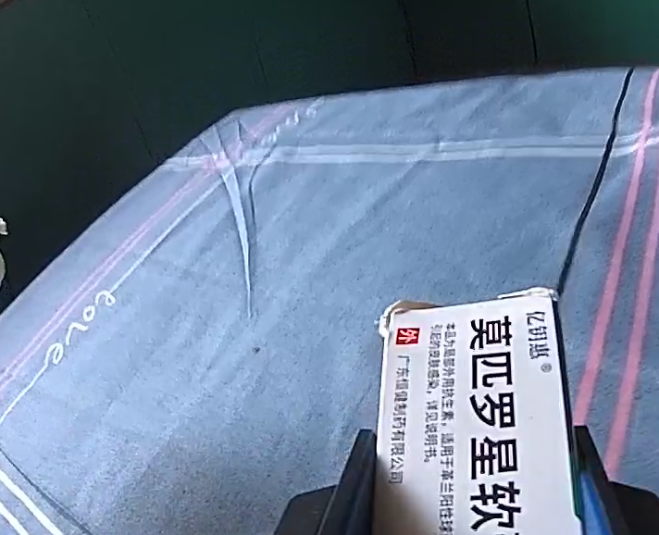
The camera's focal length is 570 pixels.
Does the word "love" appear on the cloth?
Yes, it does
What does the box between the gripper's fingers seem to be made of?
Thin cardboard
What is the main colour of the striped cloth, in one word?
Blue
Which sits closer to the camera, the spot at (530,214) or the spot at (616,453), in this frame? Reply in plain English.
It looks like the spot at (616,453) is nearer.
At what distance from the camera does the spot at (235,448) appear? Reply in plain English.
Depth: 21.9 cm.
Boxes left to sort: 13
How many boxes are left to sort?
There are 13 boxes left to sort.
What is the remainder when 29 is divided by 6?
The remainder is 5.
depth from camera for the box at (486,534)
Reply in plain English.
The camera is 9.0 cm from the box at (486,534).
